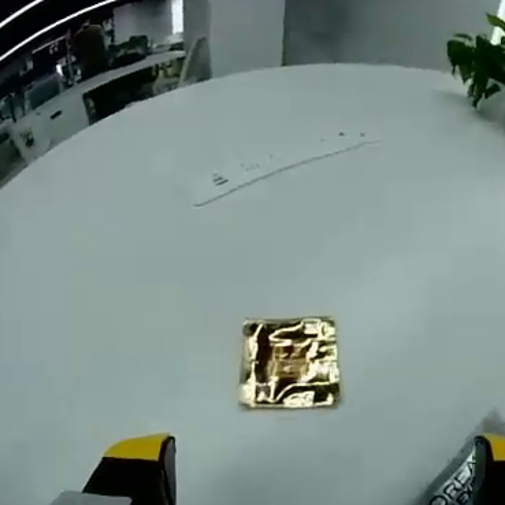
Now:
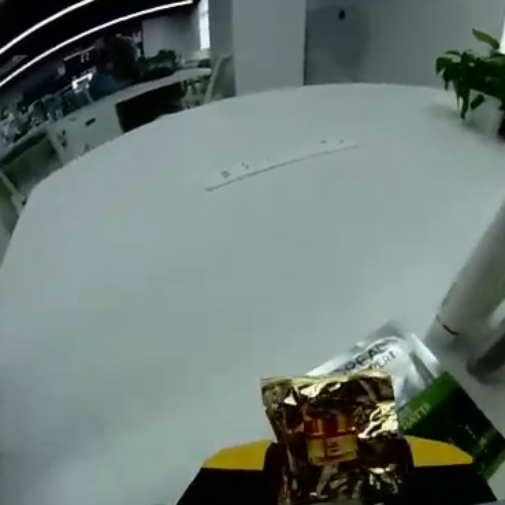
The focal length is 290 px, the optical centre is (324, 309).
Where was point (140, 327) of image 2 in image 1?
hidden
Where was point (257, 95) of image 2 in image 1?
[237, 76]
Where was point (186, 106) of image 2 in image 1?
[158, 90]
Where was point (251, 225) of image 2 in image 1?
[271, 270]
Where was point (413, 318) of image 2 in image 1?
[500, 404]
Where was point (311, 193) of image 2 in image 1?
[345, 214]
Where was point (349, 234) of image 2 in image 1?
[411, 283]
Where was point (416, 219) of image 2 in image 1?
[478, 253]
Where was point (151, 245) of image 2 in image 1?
[126, 305]
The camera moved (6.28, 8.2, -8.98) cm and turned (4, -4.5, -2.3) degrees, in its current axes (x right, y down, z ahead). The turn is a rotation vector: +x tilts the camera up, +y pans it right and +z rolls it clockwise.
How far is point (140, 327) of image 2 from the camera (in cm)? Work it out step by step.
In image 1: hidden, so can't triangulate
Depth: about 23.5 cm
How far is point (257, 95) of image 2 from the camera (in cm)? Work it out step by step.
In image 1: (237, 76)
Lens distortion: too large to triangulate
Depth: about 75.8 cm
